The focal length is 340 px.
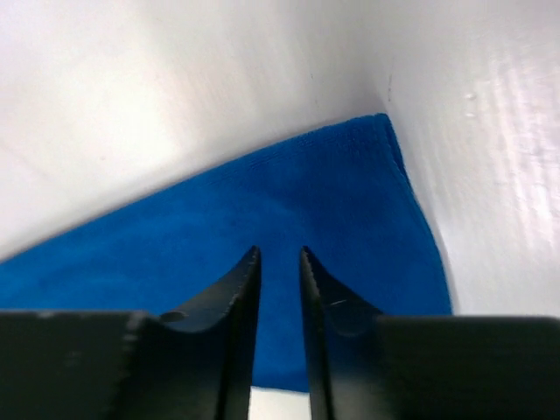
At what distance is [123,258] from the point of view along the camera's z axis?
9.73 inches

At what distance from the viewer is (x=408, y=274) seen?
0.169 meters

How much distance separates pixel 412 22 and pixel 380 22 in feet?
0.042

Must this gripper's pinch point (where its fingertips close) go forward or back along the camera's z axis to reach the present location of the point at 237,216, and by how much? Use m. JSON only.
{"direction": "forward", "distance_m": 0.045}

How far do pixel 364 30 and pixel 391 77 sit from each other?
23 mm

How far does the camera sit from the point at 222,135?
0.185m

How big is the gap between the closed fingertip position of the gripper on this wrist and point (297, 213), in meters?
0.036

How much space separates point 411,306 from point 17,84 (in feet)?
0.975

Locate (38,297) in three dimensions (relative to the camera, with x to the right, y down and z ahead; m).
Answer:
(-0.222, 0.078, 0.308)

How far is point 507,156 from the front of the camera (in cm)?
13.5

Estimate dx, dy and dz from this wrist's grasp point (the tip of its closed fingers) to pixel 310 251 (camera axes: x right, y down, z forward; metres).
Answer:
(0.014, -0.002, -0.017)

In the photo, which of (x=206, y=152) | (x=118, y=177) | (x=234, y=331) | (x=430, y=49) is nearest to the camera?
(x=234, y=331)

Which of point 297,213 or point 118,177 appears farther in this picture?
point 118,177

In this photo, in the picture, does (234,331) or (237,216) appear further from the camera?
(237,216)

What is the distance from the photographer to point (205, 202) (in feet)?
0.654

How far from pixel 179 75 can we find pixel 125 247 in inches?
5.08

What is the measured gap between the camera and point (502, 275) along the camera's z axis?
0.507ft

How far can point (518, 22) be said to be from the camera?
0.118 m

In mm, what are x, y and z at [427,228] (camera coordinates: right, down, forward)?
(71, 7, 157)

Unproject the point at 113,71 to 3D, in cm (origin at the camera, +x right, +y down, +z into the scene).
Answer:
(-9.8, -8.5, 19.9)

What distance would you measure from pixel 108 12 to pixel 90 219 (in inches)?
5.63

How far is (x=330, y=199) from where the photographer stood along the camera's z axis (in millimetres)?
169

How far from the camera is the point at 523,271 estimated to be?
0.150 meters

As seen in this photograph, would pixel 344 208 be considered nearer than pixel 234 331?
No

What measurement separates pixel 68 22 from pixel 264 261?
185mm

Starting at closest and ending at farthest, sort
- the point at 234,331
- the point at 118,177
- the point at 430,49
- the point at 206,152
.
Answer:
1. the point at 234,331
2. the point at 430,49
3. the point at 206,152
4. the point at 118,177

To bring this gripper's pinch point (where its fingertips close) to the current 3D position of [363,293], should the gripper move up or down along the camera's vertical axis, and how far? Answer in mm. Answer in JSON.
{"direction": "down", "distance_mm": 27}
